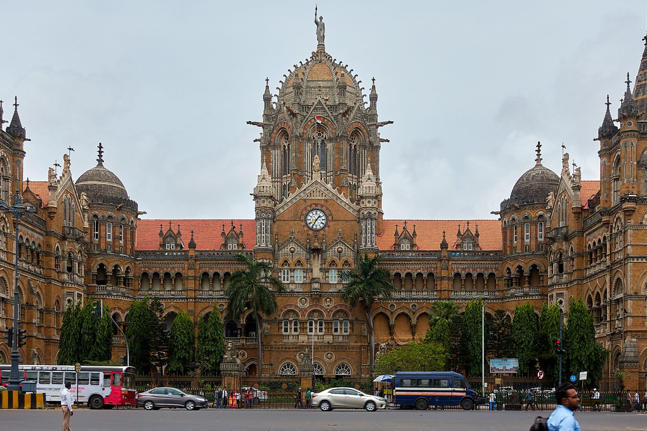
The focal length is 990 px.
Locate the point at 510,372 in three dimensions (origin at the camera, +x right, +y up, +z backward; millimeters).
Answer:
(14587, -12192, -77375)

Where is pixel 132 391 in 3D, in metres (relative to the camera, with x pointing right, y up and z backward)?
(-12.43, -11.45, -64.81)

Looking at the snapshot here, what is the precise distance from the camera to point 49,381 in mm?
64812

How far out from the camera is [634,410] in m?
67.9

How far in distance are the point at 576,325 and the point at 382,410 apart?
63.4ft

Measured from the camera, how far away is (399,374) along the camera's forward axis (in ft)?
225

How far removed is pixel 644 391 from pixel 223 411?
31837 millimetres

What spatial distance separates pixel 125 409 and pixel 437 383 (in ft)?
68.9

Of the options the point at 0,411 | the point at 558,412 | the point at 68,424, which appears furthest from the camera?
the point at 0,411

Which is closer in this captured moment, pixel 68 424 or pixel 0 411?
pixel 68 424

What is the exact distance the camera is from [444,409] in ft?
219

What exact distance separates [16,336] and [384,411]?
2248 cm

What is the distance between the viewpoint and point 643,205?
257 ft

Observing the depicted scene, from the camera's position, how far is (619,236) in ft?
260

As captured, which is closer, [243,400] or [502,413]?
[502,413]

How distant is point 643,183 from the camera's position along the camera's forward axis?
79.0 metres

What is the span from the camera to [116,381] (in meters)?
64.0

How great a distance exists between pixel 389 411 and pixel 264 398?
584 inches

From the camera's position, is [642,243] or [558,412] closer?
[558,412]

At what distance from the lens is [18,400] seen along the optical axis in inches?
2148

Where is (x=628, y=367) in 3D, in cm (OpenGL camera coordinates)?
(2331, -1157, -7588)

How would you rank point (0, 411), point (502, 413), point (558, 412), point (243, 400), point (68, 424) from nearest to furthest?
point (558, 412)
point (68, 424)
point (0, 411)
point (502, 413)
point (243, 400)

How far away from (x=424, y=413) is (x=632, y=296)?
26.1 meters
